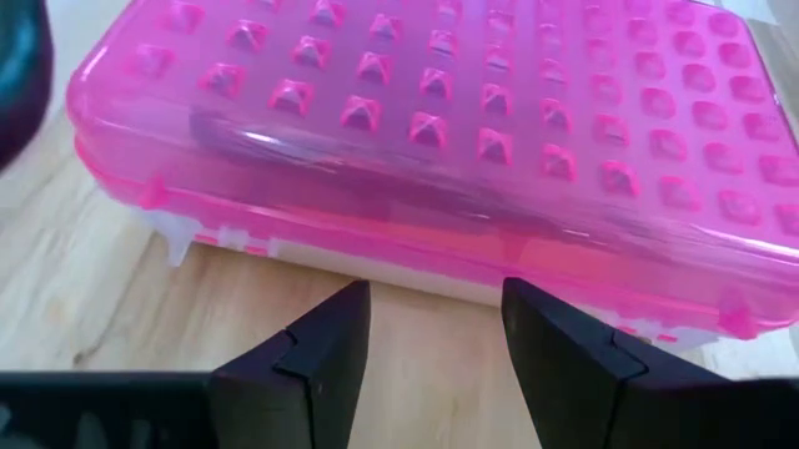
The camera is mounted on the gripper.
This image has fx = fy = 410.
(1) Work out where to send the fingers, relative to themselves, to reach the pink studded lid. (Unit: cm) Digits only. Use signs: + is right and up and forward.
Solution: (2.6, 4.2, 1.0)
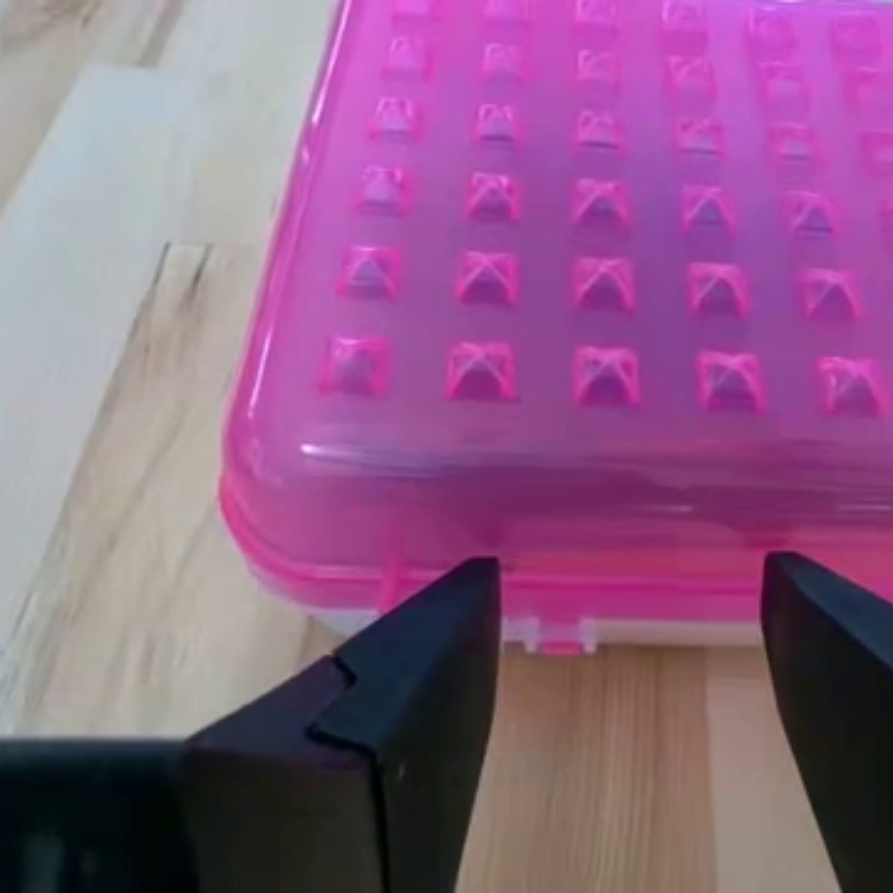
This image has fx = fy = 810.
(2) Work out where to send the fingers, relative to themselves, to reach the pink studded lid. (Unit: cm) Digits only. Count right and up and forward as positive.
Solution: (3.3, 3.8, 2.5)
